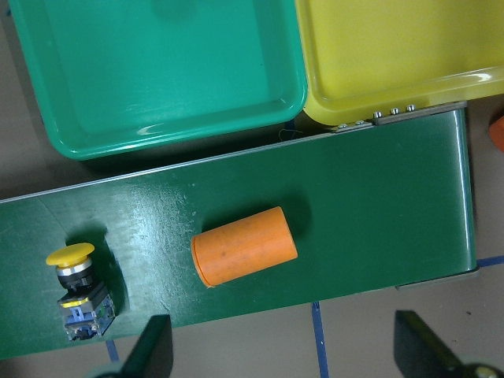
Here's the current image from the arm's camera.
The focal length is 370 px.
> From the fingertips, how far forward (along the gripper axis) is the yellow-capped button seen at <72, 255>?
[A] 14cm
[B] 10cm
[A] 14cm
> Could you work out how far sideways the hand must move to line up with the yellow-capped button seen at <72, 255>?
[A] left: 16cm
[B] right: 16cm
[A] left: 16cm
